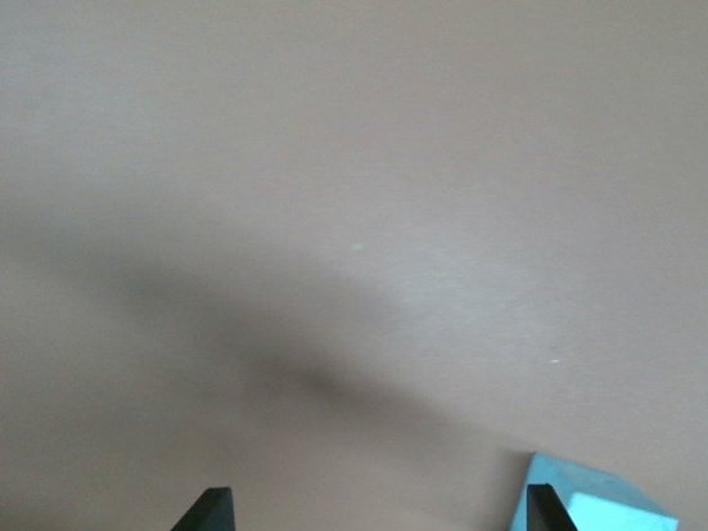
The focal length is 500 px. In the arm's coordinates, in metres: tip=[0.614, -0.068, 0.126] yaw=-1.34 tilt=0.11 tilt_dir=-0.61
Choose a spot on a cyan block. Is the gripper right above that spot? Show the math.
Cyan block: pixel (609, 511)
Spot straight below the gripper: (375, 403)
Offset right in the picture ≈ 0.113 m
Offset up in the picture ≈ -0.044 m
Picture right, in the arm's axes = (cos(yaw), sin(yaw)) = (cos(-1.34), sin(-1.34)) = (0.229, -0.973)
Picture up, in the arm's axes = (-sin(yaw), cos(yaw)) = (0.973, 0.229)
Move = offset right × picture right + offset up × picture up = 0.113 × (0.229, -0.973) + (-0.044) × (0.973, 0.229) = (-0.017, -0.120) m
Goal = tip + move = (0.614, -0.068) + (-0.017, -0.120) = (0.597, -0.188) m
Distance to move = √((-0.017)² + (-0.120)²) = 0.121 m
Lined up (within 0.02 m)? 0.121 ≥ 0.02, so no
